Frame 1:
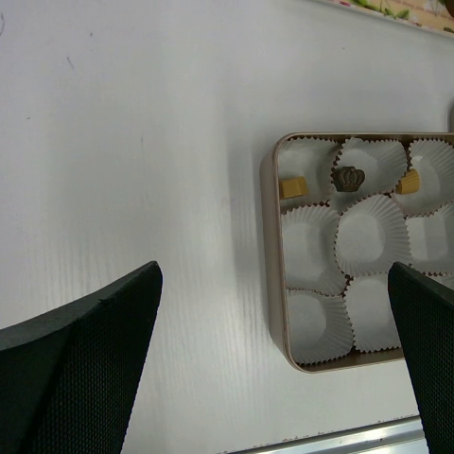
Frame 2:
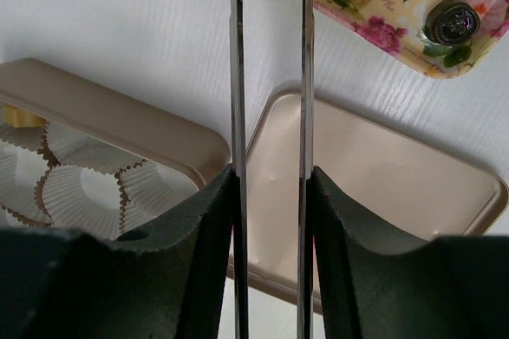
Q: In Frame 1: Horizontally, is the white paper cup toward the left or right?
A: Right.
